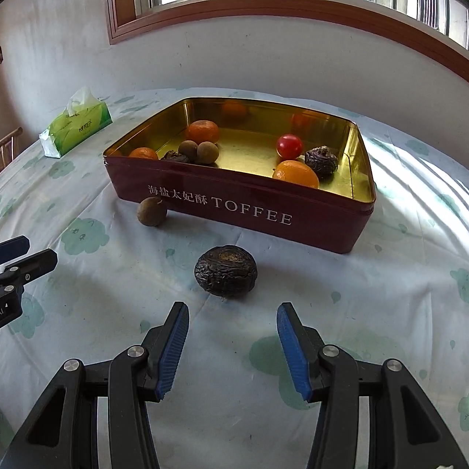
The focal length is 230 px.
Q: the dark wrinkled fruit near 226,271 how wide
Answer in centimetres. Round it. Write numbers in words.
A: Four centimetres.
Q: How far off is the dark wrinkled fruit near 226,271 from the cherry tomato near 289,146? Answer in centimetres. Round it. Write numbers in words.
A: Seventeen centimetres.
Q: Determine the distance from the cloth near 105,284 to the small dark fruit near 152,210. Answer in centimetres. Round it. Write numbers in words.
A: Seven centimetres.
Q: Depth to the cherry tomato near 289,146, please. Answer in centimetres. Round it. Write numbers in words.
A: Twenty-two centimetres.
